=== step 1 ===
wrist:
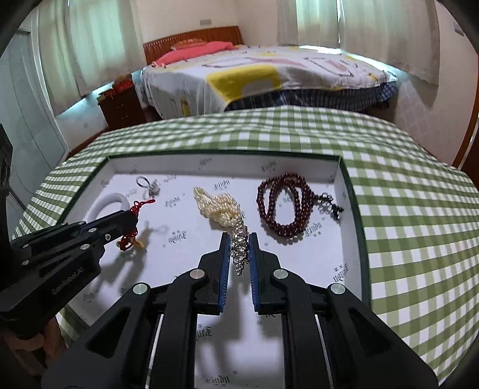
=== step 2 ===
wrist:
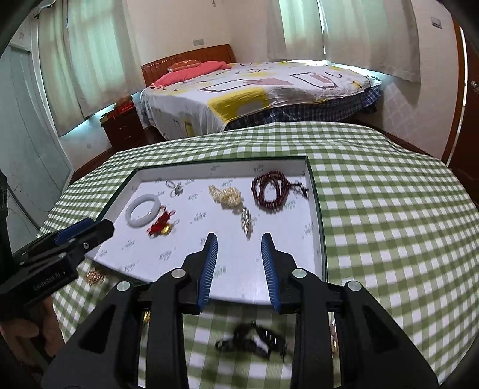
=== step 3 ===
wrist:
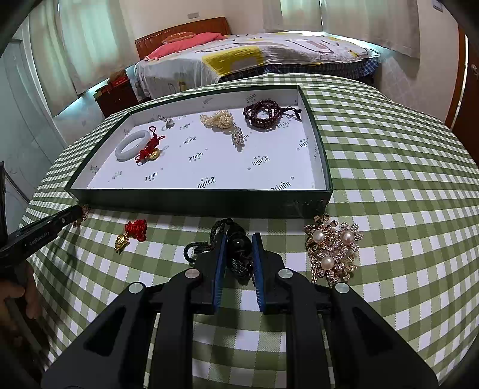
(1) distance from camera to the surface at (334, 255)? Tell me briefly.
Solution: That's 10.7 cm.
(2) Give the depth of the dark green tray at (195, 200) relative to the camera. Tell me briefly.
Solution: Somewhere near 14.0 cm.
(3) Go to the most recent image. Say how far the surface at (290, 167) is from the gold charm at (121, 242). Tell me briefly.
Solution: approx 18.3 cm
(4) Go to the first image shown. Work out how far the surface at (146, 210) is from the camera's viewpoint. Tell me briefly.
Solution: Maybe 19.6 cm.
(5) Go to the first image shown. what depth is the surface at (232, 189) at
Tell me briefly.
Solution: Maybe 20.1 cm.
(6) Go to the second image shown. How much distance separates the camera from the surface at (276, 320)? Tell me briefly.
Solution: Estimated at 14.3 cm.
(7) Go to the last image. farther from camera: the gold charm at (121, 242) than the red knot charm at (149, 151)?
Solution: No
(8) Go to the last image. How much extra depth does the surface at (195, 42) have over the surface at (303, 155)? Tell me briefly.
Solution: Around 132.9 cm, I think.
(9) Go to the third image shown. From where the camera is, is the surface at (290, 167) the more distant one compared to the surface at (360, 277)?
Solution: Yes
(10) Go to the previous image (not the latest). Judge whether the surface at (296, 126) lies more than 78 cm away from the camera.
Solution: No
